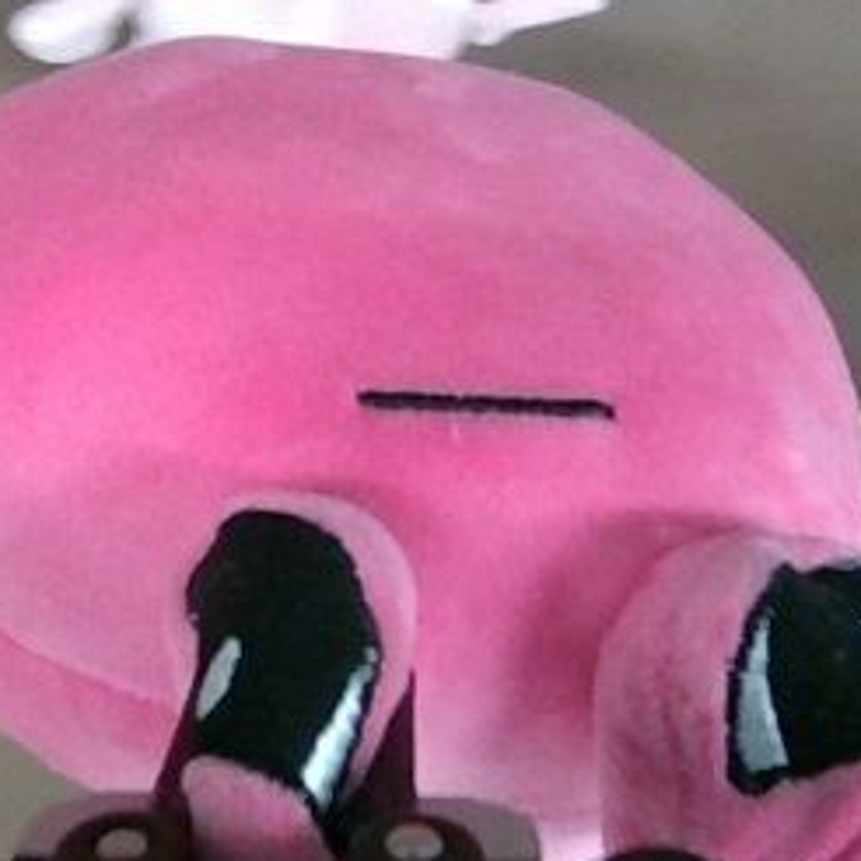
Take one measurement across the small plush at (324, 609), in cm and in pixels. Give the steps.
Real size ≈ 13.0 cm
Edge pixels: (16, 737), (854, 392)
Size in the image = √((854 − 16)² + (737 − 392)²) = 906 px
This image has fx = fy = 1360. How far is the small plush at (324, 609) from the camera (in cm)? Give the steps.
Depth = focal length × real size ÷ size in the image = 1360 × 13.0 ÷ 906 = 19.5 cm
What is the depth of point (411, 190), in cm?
19.5
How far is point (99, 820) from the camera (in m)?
0.122
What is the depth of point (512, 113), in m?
0.211
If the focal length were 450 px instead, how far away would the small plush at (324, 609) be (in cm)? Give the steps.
Depth = focal length × real size ÷ size in the image = 450 × 13.0 ÷ 906 = 6.5 cm
